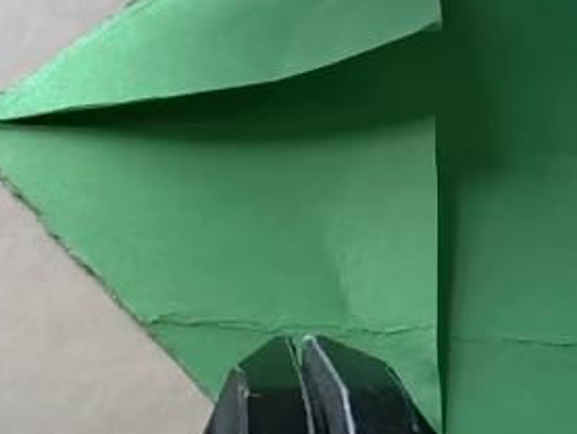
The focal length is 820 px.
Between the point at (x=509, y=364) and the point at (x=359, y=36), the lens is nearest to the point at (x=509, y=364).
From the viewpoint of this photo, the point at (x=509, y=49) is 0.129 metres away.
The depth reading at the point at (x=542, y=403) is 0.102 metres.
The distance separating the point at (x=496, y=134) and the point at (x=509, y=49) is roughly 0.015 metres.
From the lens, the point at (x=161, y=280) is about 0.111 metres away.
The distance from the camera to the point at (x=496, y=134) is 0.122 metres.
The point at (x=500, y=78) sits 0.126 metres from the camera.
